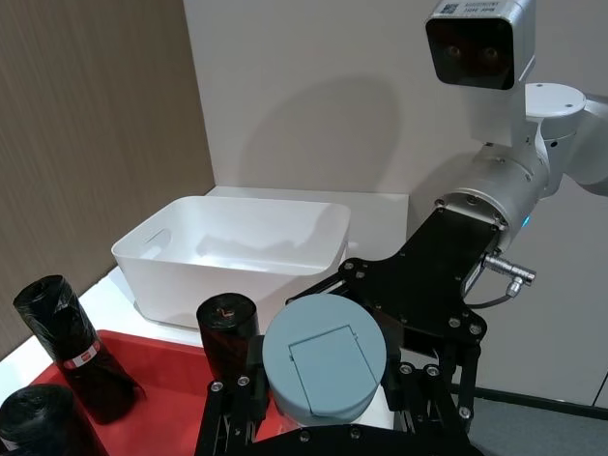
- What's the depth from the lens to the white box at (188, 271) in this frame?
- ~458 mm
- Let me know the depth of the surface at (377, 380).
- ~151 mm
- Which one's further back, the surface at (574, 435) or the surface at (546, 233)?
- The surface at (574, 435)
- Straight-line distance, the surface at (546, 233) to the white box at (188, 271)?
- ~830 mm
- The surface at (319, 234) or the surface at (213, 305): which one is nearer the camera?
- The surface at (213, 305)
